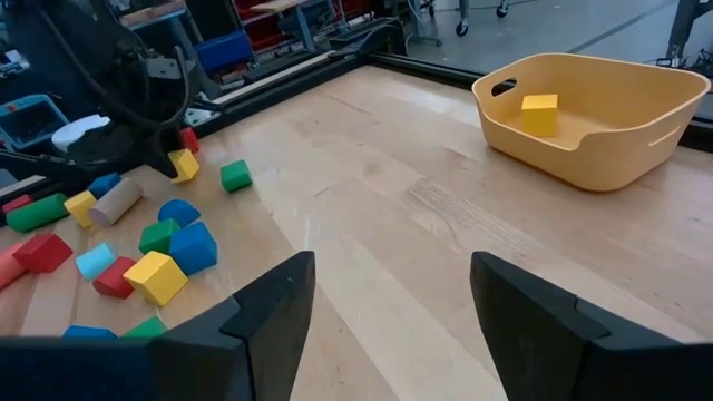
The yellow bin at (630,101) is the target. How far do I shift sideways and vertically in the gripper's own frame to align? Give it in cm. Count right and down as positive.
(21.5, -2.8)
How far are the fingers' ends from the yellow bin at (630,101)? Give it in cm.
30.5
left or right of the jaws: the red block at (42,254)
left
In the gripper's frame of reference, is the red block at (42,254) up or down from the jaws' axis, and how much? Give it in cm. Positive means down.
12.5
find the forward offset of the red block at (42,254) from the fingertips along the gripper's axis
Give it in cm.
23.2
